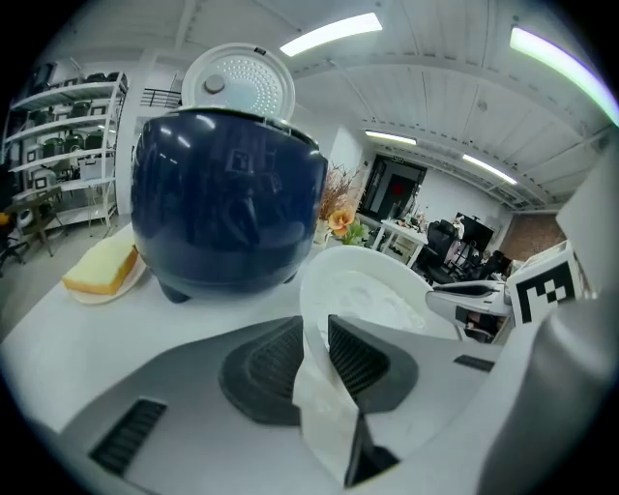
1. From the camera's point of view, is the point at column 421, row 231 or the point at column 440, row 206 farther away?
the point at column 440, row 206
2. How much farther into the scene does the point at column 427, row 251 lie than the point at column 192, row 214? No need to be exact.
5 feet
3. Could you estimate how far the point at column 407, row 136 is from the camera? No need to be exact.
7 feet
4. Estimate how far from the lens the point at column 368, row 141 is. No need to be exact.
12 feet
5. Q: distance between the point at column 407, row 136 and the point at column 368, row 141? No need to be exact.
6 feet
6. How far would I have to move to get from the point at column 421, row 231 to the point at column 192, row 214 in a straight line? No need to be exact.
10 feet
